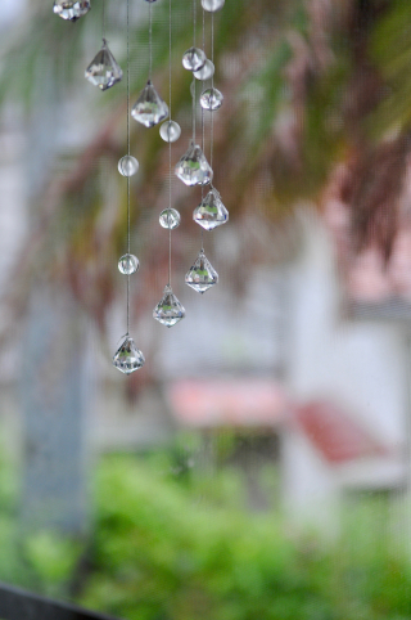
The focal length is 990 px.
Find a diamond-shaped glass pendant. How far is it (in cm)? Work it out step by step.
Pixel: (104, 70)
Endpoints: (103, 89), (104, 39)
Size in the image = sqrt((104 - 103)^2 + (89 - 39)^2) = 50 px
True size ≈ 3.7 cm
Depth = focal length * true size / size in the image = 990 * 3.7 / 50 = 73.3 cm
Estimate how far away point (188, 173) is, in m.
0.741
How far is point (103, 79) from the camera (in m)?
0.736
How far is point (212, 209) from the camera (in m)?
0.758
